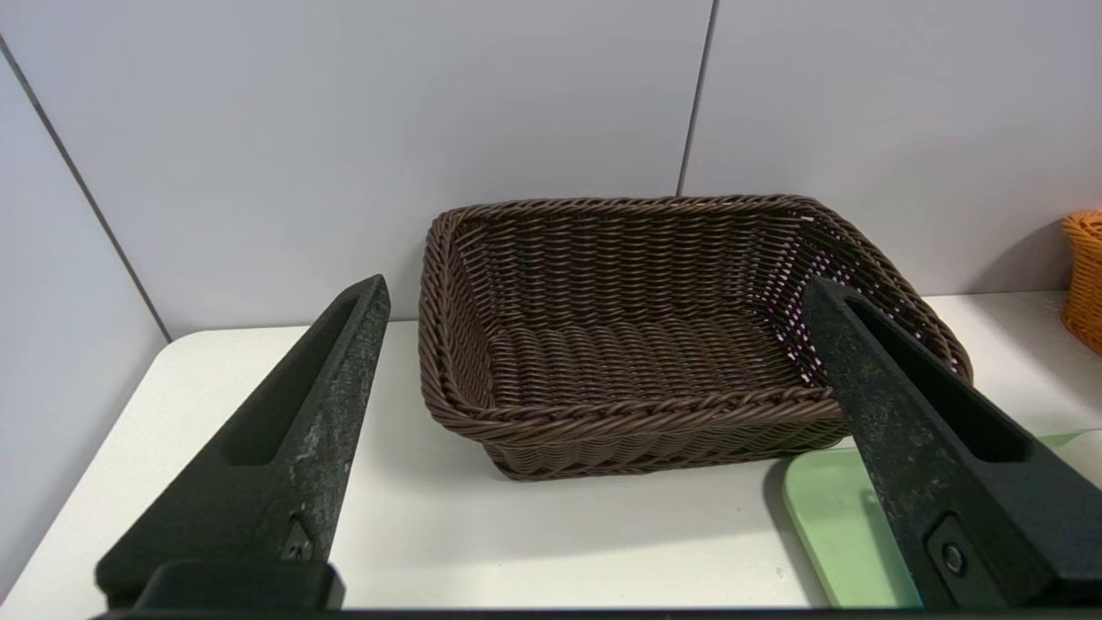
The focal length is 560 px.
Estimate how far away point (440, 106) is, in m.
0.361
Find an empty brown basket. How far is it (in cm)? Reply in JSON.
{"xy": [637, 414], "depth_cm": 27.0}
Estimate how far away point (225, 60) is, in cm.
33.1
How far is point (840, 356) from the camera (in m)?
0.104
